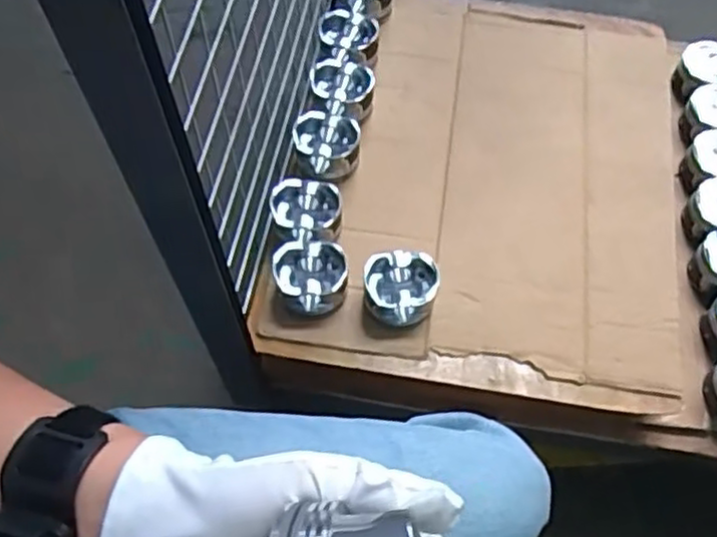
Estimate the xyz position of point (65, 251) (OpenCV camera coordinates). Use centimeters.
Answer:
(-53.4, -3.0, 133.2)

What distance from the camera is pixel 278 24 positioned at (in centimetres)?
85.0

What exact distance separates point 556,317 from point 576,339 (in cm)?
3.6

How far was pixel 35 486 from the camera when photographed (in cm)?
31.2

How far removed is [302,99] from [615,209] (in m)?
0.452

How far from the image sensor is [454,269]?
35.41 inches

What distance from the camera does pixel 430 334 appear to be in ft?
2.744

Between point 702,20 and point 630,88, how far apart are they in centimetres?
70.8

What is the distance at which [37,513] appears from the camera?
311mm

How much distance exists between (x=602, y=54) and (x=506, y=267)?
1.342ft

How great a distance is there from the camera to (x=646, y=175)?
94.9cm

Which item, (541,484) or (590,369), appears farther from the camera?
(590,369)

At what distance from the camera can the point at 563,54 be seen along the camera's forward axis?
107.3cm

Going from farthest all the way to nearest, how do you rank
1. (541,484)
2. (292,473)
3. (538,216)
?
(538,216) → (541,484) → (292,473)

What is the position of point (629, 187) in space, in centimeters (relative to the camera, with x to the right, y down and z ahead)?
(36.3, -10.8, 94.2)

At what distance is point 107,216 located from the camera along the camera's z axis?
129.5 cm

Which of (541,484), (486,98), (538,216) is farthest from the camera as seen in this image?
(486,98)

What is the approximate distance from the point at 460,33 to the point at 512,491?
0.764 m

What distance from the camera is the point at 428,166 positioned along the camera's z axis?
990 millimetres

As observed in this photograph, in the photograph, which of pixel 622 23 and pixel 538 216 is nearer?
pixel 538 216

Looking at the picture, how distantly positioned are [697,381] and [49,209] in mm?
1083

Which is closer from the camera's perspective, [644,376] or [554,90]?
[644,376]

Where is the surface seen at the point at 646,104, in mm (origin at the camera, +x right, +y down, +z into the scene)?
(416, -237, 1015)
